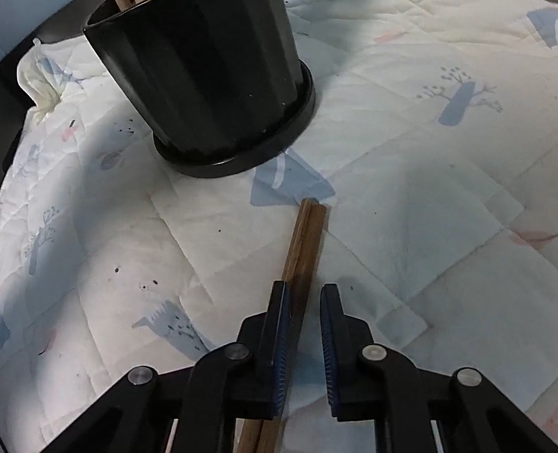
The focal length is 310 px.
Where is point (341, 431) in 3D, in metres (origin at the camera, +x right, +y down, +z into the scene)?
(0.023, 0.084, 0.104)

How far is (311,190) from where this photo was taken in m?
0.158

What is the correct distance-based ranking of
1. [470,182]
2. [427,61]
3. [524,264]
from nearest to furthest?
[524,264]
[470,182]
[427,61]

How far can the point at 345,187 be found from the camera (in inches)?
6.07

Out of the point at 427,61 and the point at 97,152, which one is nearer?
the point at 427,61

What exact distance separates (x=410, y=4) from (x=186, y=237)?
238mm

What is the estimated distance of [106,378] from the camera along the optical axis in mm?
141

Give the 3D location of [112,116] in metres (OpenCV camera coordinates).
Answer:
(-0.159, -0.101, 0.252)

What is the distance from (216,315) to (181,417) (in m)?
0.086

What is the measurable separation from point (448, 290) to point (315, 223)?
0.224ft

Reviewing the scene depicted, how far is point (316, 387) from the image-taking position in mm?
116

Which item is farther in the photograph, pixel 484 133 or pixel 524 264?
pixel 484 133

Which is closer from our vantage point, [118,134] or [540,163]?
[540,163]

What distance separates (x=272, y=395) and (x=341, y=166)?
12.2cm

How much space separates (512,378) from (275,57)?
186 millimetres

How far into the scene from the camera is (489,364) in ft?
0.321

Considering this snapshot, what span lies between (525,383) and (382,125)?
0.154 m

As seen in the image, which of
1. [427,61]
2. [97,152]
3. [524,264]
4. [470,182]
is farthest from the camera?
[97,152]

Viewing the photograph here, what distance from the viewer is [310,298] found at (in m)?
0.134

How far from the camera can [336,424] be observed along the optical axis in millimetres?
106

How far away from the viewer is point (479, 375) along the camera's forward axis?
63 millimetres

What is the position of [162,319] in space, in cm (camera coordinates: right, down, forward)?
(-6.1, 4.8, 14.9)

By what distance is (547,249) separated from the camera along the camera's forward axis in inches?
4.25
